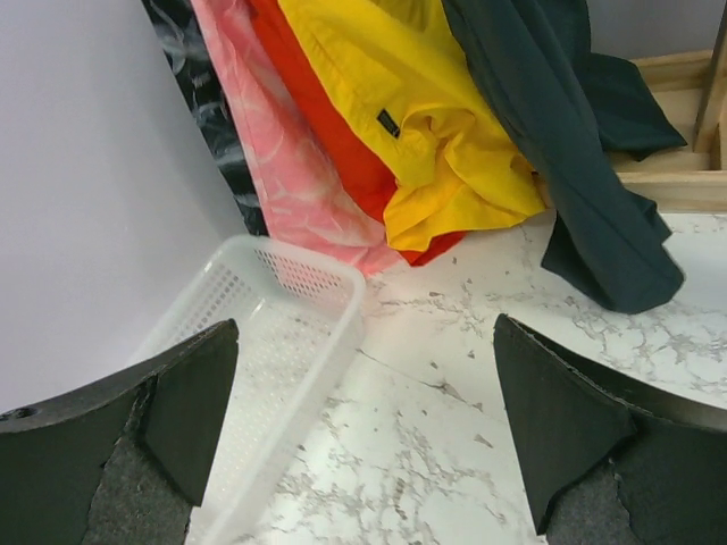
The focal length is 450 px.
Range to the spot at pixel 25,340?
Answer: 20.6 inches.
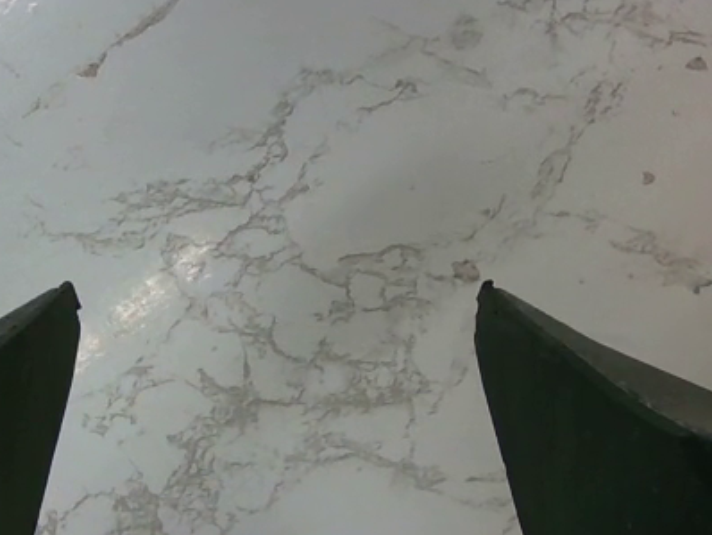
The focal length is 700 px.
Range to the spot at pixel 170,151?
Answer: 10.6 inches.
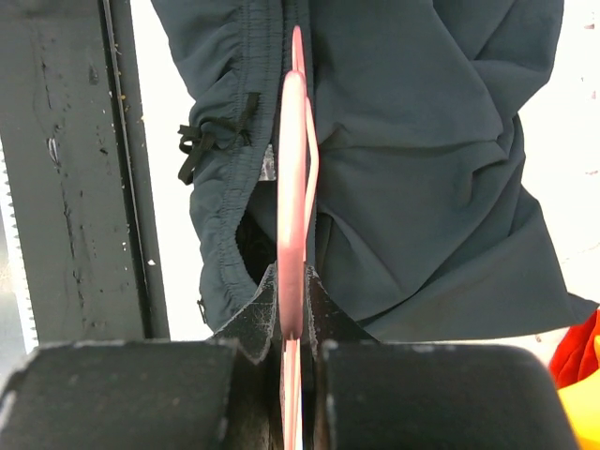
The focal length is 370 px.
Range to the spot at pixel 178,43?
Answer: 12.6 inches.
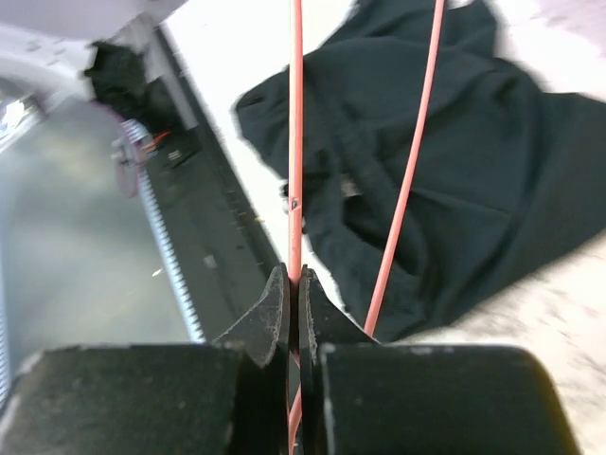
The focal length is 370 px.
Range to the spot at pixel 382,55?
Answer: 18.0 inches.
